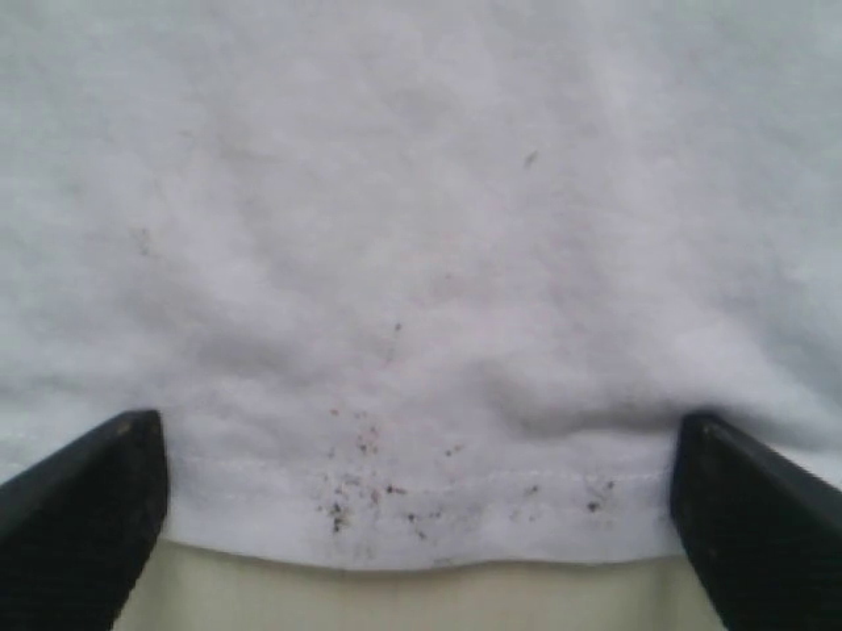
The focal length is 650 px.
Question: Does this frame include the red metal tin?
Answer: Nope.

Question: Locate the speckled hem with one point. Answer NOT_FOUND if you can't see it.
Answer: column 421, row 505

